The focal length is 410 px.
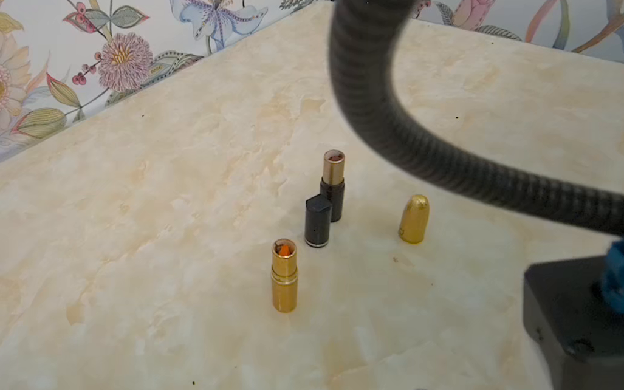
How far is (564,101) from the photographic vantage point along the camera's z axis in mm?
540

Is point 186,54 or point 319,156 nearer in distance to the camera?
point 319,156

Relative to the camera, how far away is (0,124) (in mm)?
442

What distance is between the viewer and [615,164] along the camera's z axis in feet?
1.513

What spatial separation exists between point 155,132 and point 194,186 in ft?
0.382

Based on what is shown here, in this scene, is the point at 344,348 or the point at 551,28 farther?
the point at 551,28

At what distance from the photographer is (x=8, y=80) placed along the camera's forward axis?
1.412 feet

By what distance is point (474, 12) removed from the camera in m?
0.747

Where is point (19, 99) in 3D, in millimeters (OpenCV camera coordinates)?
(-373, -116, 449)

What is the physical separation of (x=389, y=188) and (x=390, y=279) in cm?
10.3

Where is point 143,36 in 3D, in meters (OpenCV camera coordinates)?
(-0.247, -0.221, 0.560)

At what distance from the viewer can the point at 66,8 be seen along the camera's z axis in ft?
1.492

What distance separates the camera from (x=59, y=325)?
288mm

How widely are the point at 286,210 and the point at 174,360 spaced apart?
167 millimetres

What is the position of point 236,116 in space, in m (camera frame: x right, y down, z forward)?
(-0.097, -0.093, 0.507)

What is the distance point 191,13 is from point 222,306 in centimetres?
47.4

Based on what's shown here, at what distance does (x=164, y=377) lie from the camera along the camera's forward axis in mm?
271

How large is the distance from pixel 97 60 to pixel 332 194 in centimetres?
38.9

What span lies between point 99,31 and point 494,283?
51.9 cm

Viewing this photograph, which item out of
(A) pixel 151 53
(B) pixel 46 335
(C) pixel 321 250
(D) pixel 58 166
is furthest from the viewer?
(A) pixel 151 53

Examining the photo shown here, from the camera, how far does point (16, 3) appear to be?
40.6 cm

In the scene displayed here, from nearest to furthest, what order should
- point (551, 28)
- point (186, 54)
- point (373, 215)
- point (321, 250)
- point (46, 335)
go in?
point (46, 335) → point (321, 250) → point (373, 215) → point (186, 54) → point (551, 28)

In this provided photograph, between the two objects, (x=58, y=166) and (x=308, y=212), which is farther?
(x=58, y=166)
